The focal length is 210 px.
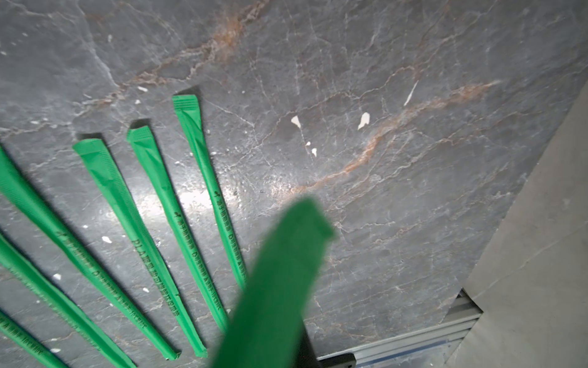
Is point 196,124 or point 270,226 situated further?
point 270,226

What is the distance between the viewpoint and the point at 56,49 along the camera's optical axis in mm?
90

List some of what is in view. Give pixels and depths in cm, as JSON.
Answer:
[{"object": "laid straws", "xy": [139, 245], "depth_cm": 14.3}]

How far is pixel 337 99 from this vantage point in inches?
5.25

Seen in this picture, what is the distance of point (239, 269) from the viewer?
17.8 centimetres

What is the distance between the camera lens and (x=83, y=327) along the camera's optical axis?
17.2 cm

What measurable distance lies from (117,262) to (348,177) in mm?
188

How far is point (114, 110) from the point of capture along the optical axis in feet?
0.349

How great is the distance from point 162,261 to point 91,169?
0.080 metres

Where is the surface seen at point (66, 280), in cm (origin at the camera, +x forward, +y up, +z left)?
(14.9, -6.9, 17.4)

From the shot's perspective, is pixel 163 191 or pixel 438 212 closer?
pixel 163 191

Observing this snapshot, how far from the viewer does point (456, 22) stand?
12.9 centimetres

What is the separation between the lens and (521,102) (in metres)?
0.170

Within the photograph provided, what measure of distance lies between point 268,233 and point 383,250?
126 mm

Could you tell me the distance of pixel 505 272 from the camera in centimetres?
31.5

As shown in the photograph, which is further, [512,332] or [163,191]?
[512,332]

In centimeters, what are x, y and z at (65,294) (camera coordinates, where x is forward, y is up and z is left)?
(15.5, -8.2, 18.2)

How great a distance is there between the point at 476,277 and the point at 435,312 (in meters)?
0.100
